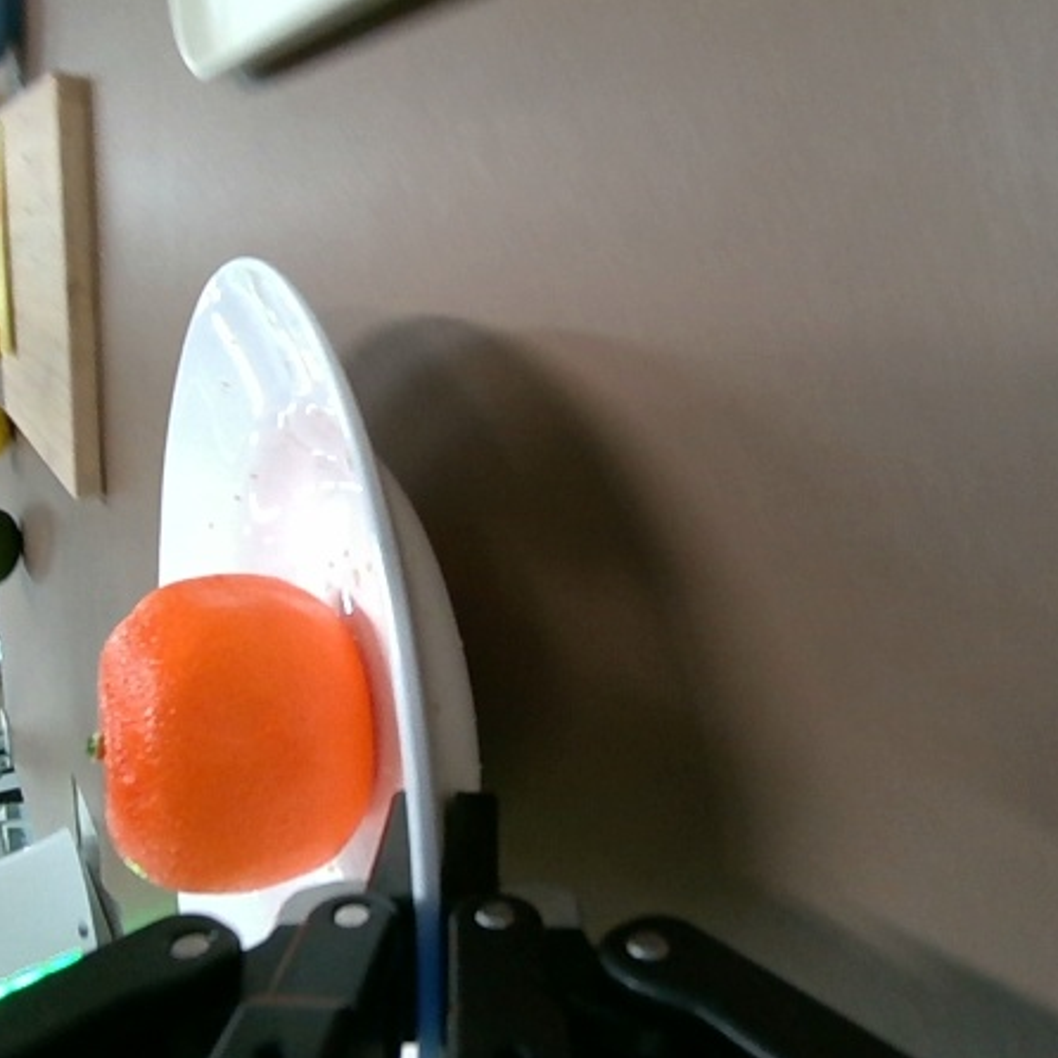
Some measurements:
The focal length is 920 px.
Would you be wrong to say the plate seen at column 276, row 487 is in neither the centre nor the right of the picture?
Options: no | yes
no
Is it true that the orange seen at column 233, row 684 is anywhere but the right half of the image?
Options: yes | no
yes
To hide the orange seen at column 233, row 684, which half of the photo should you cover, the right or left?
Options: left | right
left
